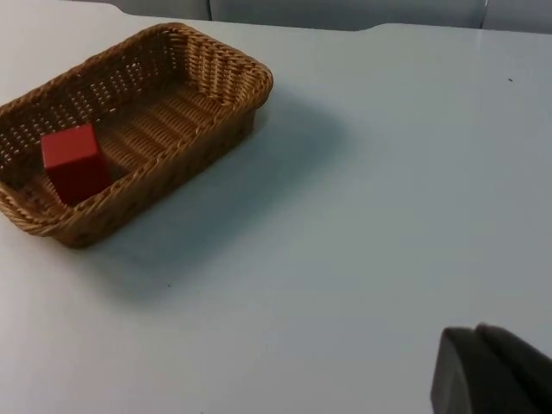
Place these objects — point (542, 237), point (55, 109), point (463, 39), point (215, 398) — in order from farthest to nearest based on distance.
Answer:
point (463, 39)
point (55, 109)
point (542, 237)
point (215, 398)

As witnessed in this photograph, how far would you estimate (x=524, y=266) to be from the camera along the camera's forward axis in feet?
1.46

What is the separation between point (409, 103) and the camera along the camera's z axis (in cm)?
60.4

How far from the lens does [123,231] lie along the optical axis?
49.3 centimetres

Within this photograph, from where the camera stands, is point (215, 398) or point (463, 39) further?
point (463, 39)

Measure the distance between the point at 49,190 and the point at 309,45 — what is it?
0.38m

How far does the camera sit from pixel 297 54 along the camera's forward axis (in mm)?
684

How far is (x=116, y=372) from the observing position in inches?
15.75

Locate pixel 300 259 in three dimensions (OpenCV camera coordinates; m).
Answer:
(0.022, 0.033, 0.461)

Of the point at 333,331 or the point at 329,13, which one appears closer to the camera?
the point at 333,331

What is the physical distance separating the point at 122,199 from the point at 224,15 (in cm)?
48.8

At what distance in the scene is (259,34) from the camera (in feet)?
2.37

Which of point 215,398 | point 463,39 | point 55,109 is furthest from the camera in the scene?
point 463,39

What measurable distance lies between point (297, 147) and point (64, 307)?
278 millimetres

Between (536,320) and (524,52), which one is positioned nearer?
(536,320)

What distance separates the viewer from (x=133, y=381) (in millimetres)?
394

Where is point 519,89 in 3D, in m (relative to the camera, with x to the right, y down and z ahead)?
(0.282, -0.154, 0.613)

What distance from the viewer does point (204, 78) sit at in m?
0.62

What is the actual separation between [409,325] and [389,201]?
13.6 cm

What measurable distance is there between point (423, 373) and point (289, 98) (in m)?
0.36

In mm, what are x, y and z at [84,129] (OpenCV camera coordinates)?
(-185, -89, 512)

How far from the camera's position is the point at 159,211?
507mm

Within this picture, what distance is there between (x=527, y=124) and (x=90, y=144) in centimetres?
45.1
